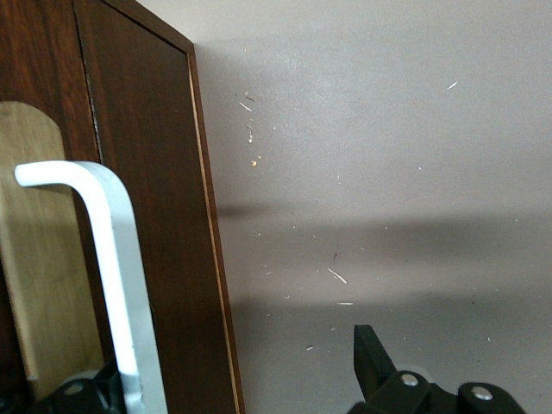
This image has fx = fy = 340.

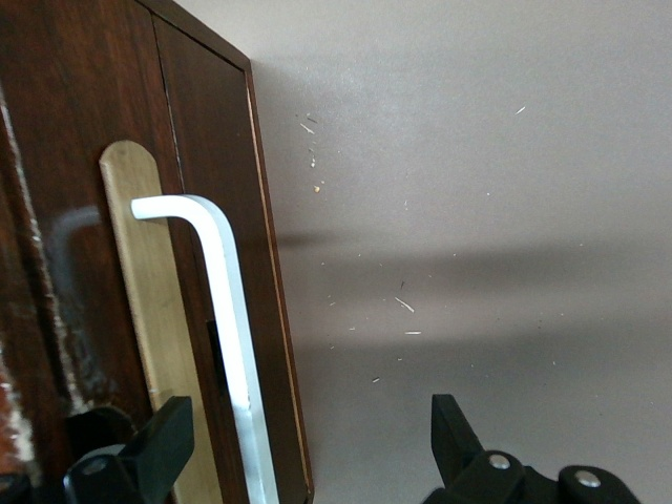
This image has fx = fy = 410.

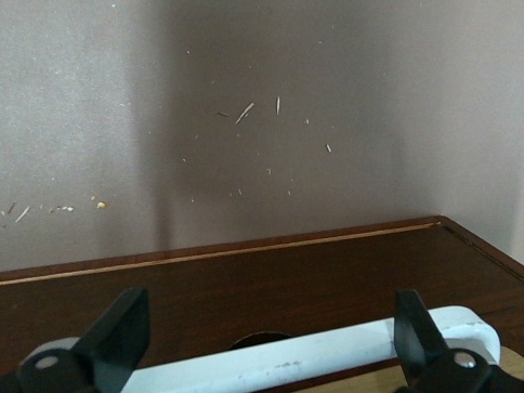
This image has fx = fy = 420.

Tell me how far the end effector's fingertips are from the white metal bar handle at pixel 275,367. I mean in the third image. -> 3 cm
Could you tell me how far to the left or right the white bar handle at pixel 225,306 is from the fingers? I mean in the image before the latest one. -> 3 cm left
